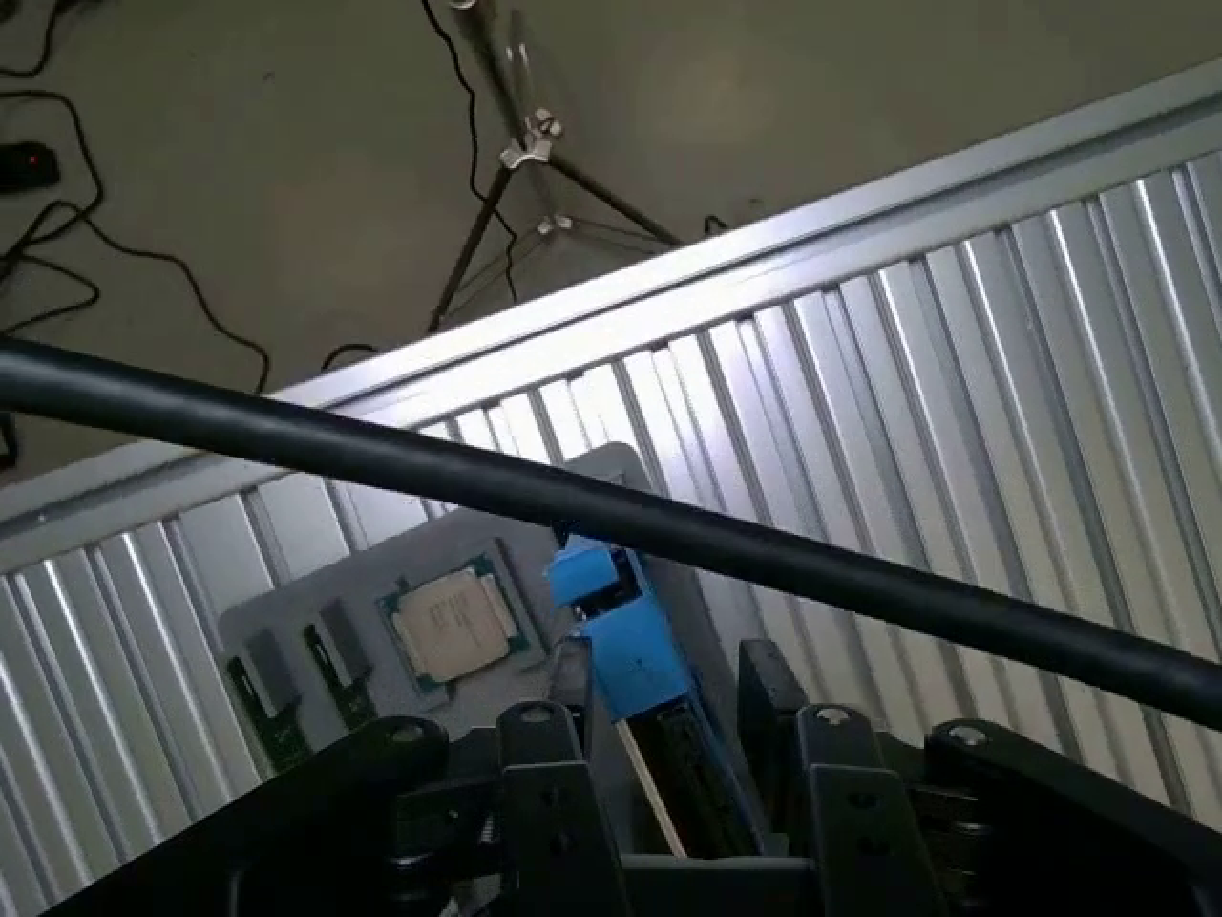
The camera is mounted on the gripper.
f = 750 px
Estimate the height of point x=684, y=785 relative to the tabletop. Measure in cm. 15.7
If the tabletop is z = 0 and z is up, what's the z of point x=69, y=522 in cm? 0.0
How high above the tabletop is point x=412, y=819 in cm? 24.7
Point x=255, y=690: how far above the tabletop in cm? 2.8
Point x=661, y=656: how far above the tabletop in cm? 16.1
